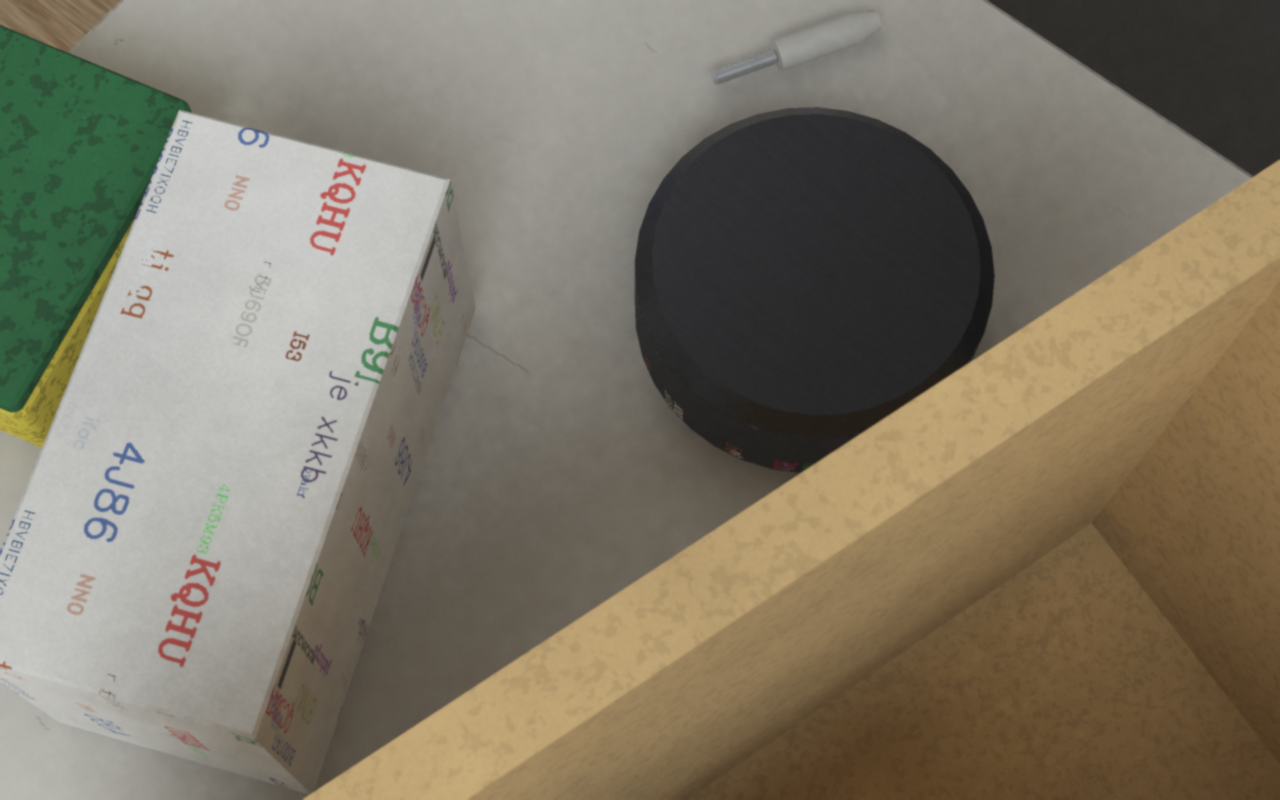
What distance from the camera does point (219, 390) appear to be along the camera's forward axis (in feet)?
1.34

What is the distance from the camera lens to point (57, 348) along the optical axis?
45.9 cm

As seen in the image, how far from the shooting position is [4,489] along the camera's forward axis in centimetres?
47.7

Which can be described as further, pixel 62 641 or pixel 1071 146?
pixel 1071 146

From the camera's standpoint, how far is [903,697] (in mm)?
458

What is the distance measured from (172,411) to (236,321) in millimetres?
23

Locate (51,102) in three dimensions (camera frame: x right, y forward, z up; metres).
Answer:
(-0.143, 0.476, 0.072)

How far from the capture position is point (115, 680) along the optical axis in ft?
1.27

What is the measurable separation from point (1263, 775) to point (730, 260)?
171 millimetres

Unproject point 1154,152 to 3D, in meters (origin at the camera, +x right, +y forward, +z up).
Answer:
(0.133, 0.509, 0.064)

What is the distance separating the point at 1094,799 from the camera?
17.71 inches

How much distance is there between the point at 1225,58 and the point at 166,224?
53.9 cm

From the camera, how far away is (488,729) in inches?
11.32

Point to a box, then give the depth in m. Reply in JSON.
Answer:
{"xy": [237, 452], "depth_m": 0.403}

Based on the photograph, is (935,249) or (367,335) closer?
(367,335)

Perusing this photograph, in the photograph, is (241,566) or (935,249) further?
(935,249)

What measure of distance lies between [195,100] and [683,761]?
0.23 meters

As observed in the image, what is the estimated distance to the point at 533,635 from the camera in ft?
1.53
